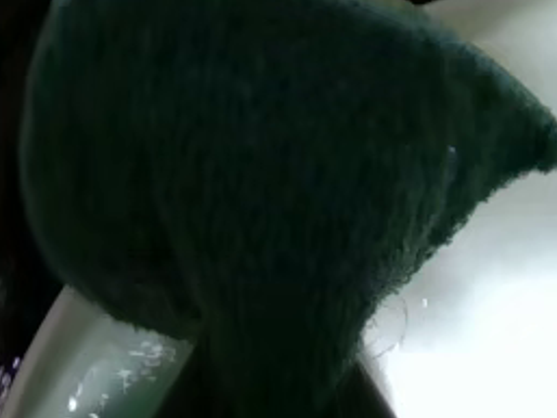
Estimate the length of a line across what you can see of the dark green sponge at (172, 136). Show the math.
True size ≈ 4.9 cm
Edges: (41, 35), (383, 298)
Apparent size = √((383 − 41)² + (298 − 35)²) = 431 px
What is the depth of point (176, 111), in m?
0.074
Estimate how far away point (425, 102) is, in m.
0.073
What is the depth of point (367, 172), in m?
0.072
